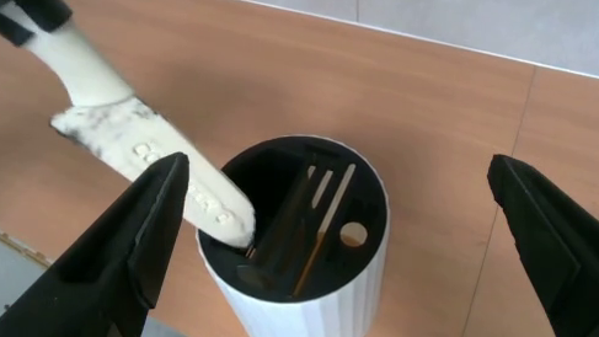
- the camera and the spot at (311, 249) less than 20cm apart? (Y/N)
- N.
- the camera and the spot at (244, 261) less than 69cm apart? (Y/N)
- Y.
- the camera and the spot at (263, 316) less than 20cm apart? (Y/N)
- N.
